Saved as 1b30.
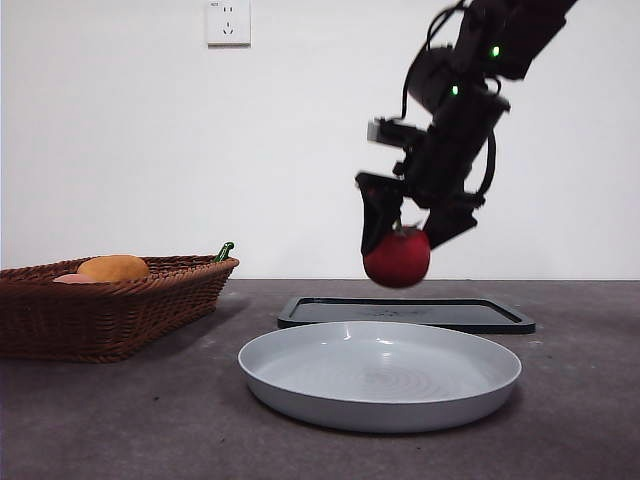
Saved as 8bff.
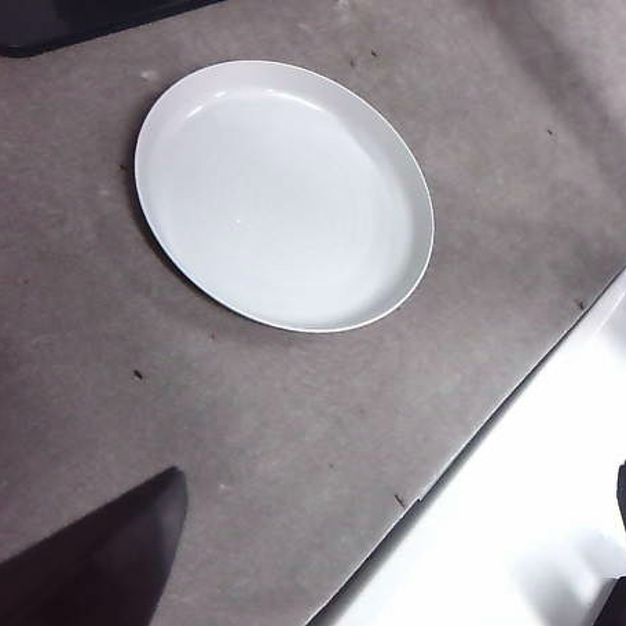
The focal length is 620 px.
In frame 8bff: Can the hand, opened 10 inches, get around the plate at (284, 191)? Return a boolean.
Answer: True
